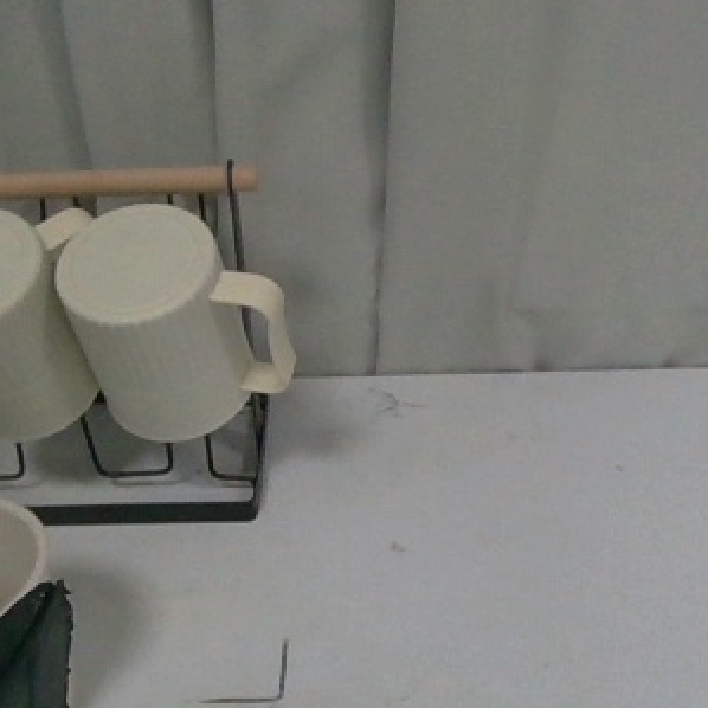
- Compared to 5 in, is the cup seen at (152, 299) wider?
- No
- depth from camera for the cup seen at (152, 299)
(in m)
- 0.415 m.
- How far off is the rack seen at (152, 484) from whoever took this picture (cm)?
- 53.3 cm.
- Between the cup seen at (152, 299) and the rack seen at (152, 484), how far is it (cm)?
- Close to 15.3 cm.
